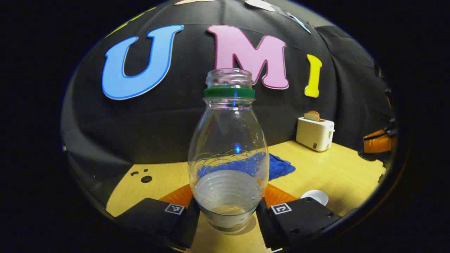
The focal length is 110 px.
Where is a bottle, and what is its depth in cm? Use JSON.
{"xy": [228, 151], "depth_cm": 6.9}
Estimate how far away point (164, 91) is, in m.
0.28
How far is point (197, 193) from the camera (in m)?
0.07
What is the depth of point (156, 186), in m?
0.25
